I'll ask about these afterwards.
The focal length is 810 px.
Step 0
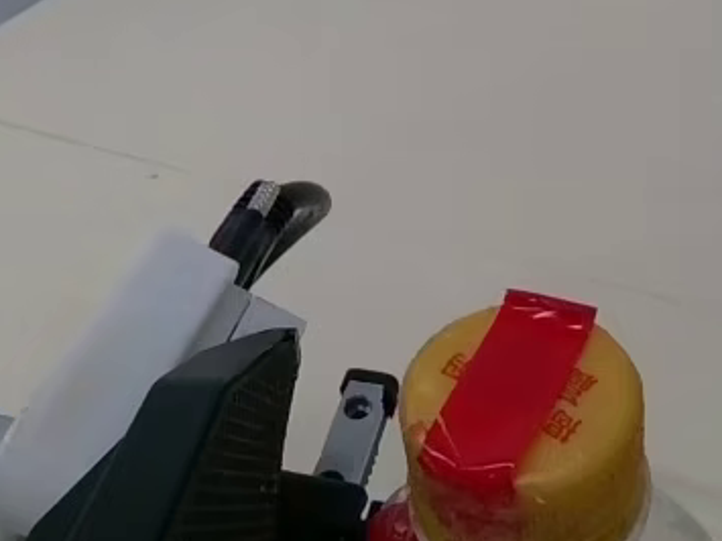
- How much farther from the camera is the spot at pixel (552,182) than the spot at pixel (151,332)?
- 281 mm
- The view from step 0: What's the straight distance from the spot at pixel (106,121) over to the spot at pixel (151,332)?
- 464 mm
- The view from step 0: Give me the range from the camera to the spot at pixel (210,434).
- 73 mm
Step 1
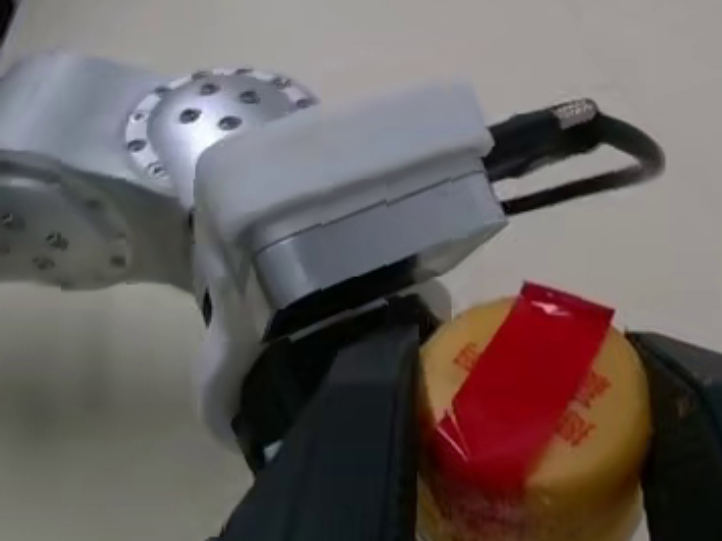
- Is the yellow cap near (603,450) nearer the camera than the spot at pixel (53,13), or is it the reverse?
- the yellow cap near (603,450)
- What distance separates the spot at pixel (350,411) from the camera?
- 76 mm
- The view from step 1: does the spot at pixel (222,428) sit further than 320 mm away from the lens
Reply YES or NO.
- NO
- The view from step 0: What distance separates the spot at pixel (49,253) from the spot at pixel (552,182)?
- 276 mm
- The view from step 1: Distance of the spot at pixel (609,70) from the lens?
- 488 mm
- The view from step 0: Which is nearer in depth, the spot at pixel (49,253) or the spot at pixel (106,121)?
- the spot at pixel (49,253)
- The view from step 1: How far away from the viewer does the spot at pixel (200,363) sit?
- 189 mm
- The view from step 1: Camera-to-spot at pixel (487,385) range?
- 88 mm
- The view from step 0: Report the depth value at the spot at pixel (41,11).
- 735 mm
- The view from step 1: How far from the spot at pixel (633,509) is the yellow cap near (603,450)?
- 12 mm
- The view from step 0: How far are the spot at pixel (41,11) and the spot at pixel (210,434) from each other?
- 754 mm
